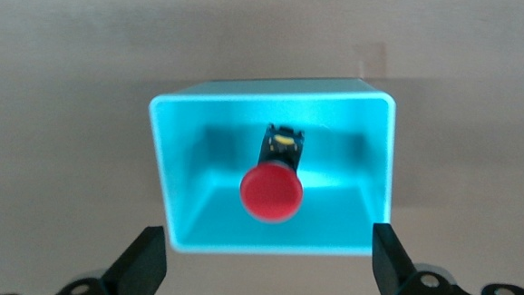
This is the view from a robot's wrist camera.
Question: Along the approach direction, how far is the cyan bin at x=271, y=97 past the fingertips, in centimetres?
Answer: The cyan bin at x=271, y=97 lies ahead of the gripper tips, along the gripper axis, by 4.6 cm.

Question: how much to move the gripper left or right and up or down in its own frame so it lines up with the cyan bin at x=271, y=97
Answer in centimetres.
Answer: To line the gripper up with the cyan bin at x=271, y=97 in its own frame, it should move 0.2 cm to the left and 6.0 cm up.

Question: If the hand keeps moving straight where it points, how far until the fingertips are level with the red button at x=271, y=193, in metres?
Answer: The gripper's remaining advance to be level with the red button at x=271, y=193 is 0.046 m.

